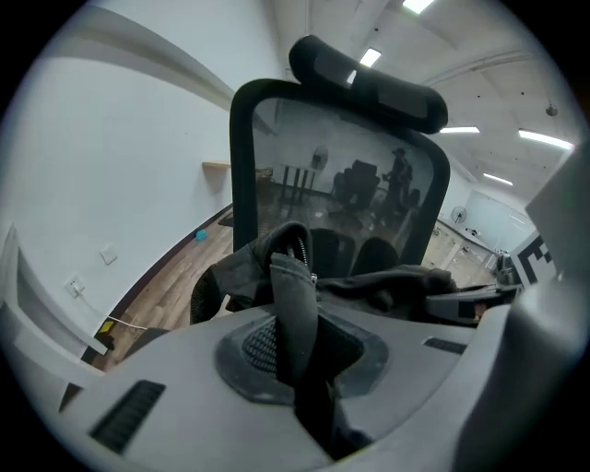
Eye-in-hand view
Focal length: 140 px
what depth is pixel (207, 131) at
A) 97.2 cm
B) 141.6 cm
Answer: A) 97.2 cm
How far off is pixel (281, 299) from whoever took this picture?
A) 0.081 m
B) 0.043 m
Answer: A) 0.081 m
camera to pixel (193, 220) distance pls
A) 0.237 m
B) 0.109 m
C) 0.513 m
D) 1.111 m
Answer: D) 1.111 m
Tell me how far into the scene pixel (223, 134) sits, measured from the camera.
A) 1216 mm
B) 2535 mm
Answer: A) 1216 mm
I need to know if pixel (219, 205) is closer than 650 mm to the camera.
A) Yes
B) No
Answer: B) No
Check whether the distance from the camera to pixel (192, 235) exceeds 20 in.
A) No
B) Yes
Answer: B) Yes
